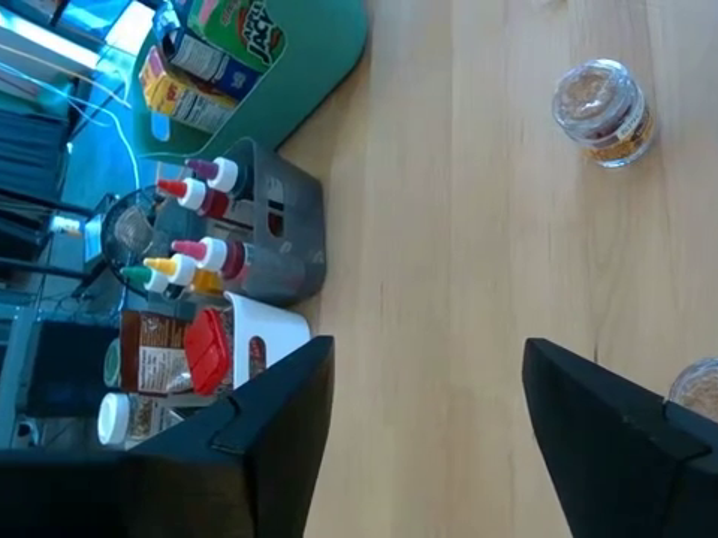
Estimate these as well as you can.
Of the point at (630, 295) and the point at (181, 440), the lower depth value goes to the point at (181, 440).
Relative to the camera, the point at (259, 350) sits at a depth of 39 cm.
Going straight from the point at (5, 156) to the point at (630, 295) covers 456 cm.
